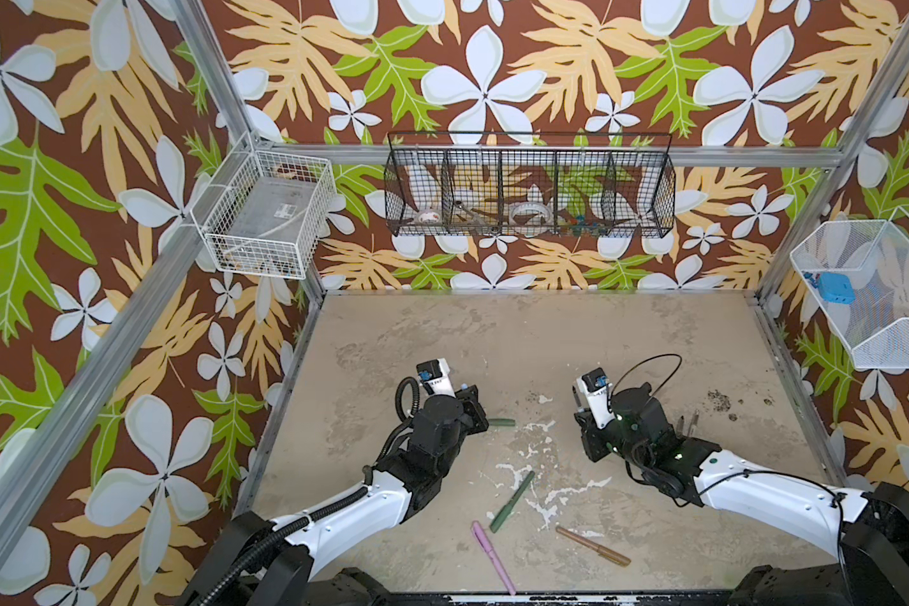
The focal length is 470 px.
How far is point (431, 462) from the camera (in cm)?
65.8
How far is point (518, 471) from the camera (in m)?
0.922
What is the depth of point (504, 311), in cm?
118.8
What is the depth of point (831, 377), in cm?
100.6
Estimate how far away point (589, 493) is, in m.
0.898
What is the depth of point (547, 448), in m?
0.951
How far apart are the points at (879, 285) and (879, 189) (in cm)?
18.2
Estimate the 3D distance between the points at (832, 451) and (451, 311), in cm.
92.2
